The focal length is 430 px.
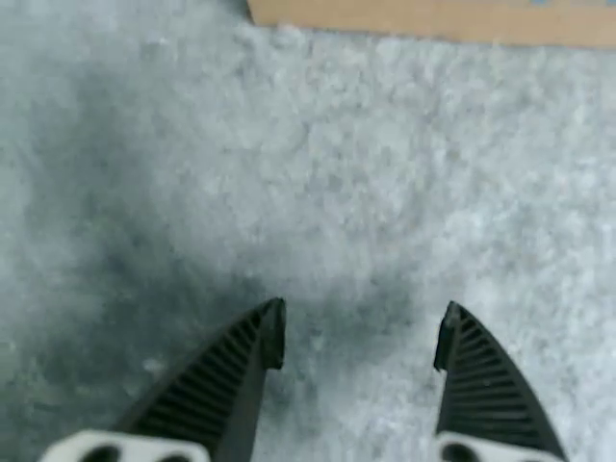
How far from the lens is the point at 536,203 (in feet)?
0.456

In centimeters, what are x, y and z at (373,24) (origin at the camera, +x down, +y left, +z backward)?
(-6.6, -1.8, -14.0)

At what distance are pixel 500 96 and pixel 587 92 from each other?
1.12 inches

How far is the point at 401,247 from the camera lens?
0.139m

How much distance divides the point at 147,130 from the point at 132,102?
0.012m

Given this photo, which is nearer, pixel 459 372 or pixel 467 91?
pixel 459 372

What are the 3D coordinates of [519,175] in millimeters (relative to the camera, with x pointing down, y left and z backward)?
(-18, -65, -141)

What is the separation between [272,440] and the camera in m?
0.132

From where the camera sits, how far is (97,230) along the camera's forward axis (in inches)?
5.75

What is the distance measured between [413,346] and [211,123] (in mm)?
100

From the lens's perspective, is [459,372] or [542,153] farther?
[542,153]

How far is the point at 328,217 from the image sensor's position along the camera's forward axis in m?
0.142

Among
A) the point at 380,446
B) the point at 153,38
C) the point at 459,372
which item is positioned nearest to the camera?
the point at 459,372

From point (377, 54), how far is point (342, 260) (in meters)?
0.073

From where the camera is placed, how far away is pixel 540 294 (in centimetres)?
13.4

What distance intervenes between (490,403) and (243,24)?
143mm

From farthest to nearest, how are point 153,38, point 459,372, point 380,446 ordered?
point 153,38
point 380,446
point 459,372

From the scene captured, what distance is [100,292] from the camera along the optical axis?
0.142 metres

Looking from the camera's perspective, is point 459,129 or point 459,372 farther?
point 459,129

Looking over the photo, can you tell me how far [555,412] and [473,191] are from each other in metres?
0.070

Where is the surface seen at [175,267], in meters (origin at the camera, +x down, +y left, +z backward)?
(0.012, 0.047, -0.143)

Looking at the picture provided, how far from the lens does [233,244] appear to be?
143mm

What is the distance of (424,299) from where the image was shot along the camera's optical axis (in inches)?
5.35
